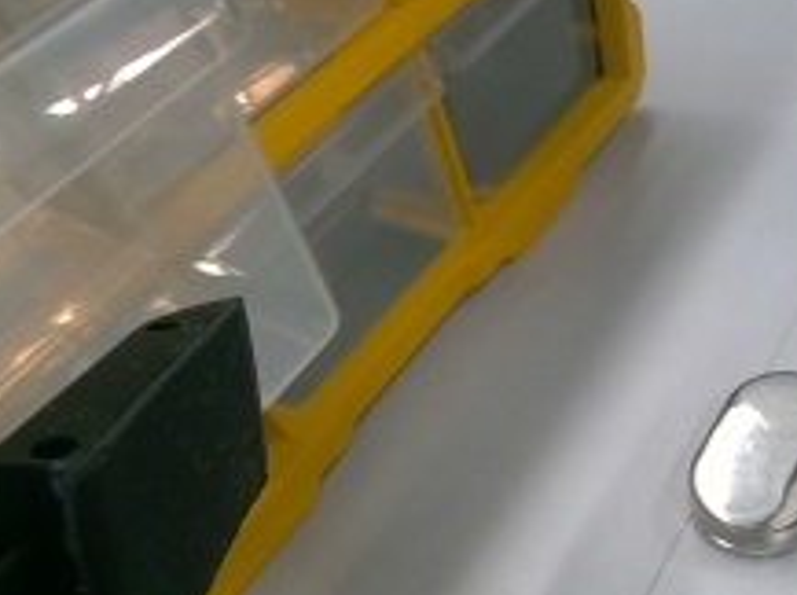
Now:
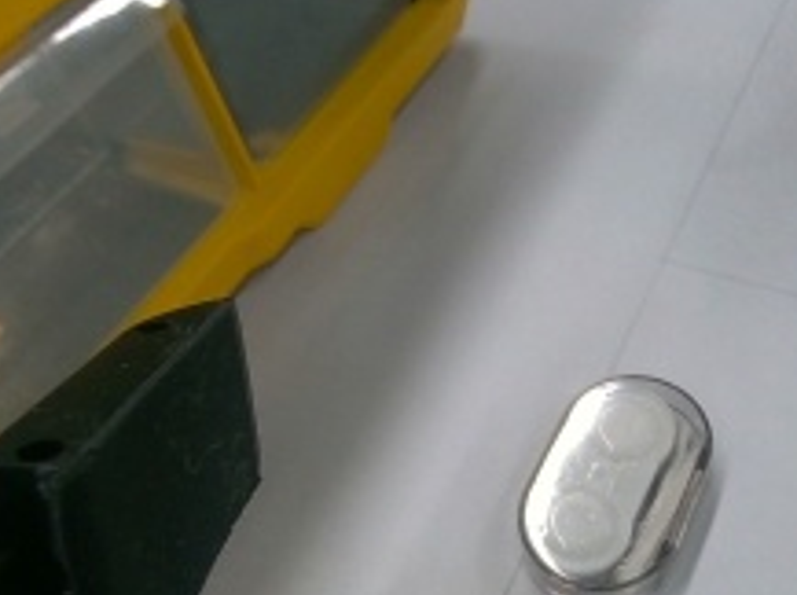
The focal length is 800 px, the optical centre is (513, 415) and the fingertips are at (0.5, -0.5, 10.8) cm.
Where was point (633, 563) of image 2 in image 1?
[785, 515]
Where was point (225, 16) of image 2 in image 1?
[469, 96]
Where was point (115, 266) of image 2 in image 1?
[355, 290]
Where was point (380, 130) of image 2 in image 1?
[570, 181]
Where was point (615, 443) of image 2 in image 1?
[770, 424]
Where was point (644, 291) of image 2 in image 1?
[796, 309]
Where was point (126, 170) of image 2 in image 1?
[371, 213]
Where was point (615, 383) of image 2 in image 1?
[770, 379]
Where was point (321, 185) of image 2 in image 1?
[523, 225]
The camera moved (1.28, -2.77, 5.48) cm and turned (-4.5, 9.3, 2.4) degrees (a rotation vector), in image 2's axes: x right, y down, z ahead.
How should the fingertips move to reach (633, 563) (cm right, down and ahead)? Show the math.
In image 1: (785, 515)
Lens distortion: small
With the camera's turn undone = (785, 515) rotated by (4.5, -9.3, -2.4) degrees = (648, 441)
Shift in y = 441 - 563 = -122 px
Pixels from centre = 441 - 415 = 26 px
Depth = (focal length × move down - pixels from centre × move ahead) / shift = (800 × (-2.77) - 26 × 5.48) / (-122) = (-2216 - 142.48) / (-122) = -2358.48 / (-122) = 19.3 cm
Right of the camera = (x - centre x) × depth / focal length = (633 - 513) × 19.3 / 800 = 2.9 cm
Down from the camera = (y - centre y) × depth / focal length = (563 - 415) × 19.3 / 800 = 3.6 cm
From the fingertips = (right, down, depth) - fingertips = (2.9, 3.6, 19.3) - (0.5, -0.5, 10.8) = (2.4, 4.1, 8.5) cm
Would the fingertips close on that exact spot? no
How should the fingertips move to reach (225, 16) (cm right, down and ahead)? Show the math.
In image 1: (469, 96)
Lens distortion: small
With the camera's turn undone = (469, 96) rotated by (4.5, -9.3, -2.4) degrees = (317, 17)
Shift in x = 317 - 225 = 92 px
Pixels from centre = 317 - 513 = -196 px
Depth = (focal length × move right - pixels from centre × move ahead) / shift = (800 × 1.28 - (-196) × 5.48) / 92 = (1024 - (-1074.08)) / 92 = 2098.08 / 92 = 22.8 cm
Right of the camera = (x - centre x) × depth / focal length = (225 - 513) × 22.8 / 800 = -8.2 cm
Down from the camera = (y - centre y) × depth / focal length = (16 - 415) × 22.8 / 800 = -11.4 cm
From the fingertips = (right, down, depth) - fingertips = (-8.2, -11.4, 22.8) - (0.5, -0.5, 10.8) = (-8.7, -10.9, 12.0) cm
Would the fingertips close on that exact spot? no
